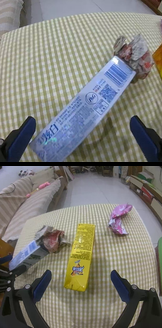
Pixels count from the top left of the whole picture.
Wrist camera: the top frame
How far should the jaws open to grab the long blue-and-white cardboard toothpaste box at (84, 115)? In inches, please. 1.4 in
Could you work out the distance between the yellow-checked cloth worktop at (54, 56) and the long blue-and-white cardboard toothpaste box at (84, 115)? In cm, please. 12.9 cm
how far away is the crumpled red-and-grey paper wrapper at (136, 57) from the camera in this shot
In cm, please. 12.6 cm
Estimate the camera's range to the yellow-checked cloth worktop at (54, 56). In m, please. 0.199 m
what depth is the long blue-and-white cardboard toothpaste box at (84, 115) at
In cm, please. 11.3 cm
